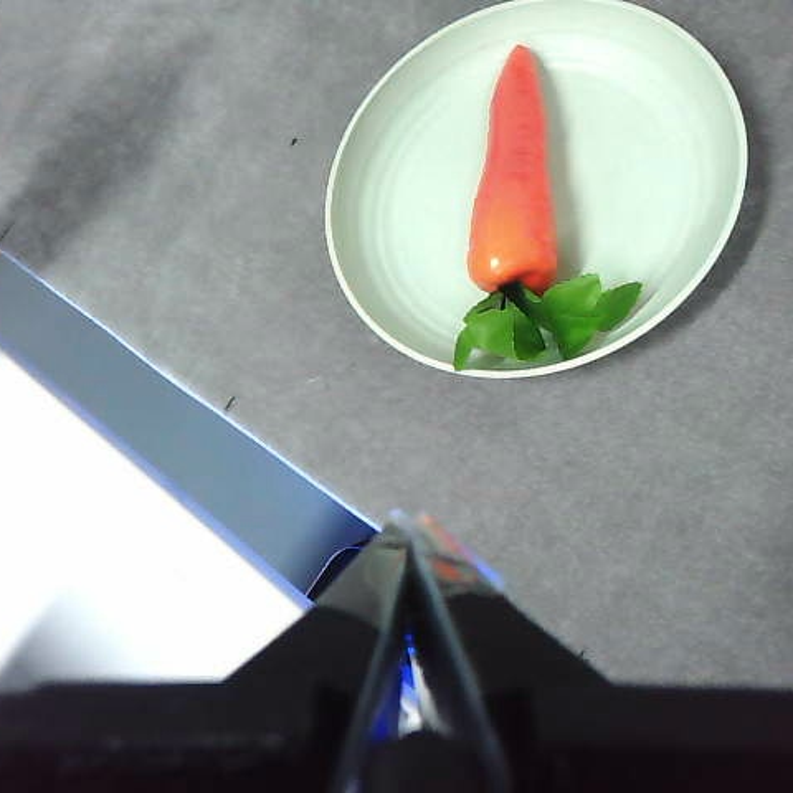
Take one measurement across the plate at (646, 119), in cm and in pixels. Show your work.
Real size ≈ 19.7 cm
Edge pixels: (327, 189), (742, 189)
Size in the image = 742 - 327 = 415 px
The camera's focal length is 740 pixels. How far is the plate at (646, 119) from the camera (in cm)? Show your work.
Distance = focal length * real size / size in the image = 740 * 19.7 / 415 = 35.1 cm
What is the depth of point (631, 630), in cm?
31.2
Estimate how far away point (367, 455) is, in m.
0.371
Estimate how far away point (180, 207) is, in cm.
45.1
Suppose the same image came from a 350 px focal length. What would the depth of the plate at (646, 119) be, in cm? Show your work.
Distance = focal length * real size / size in the image = 350 * 19.7 / 415 = 16.6 cm
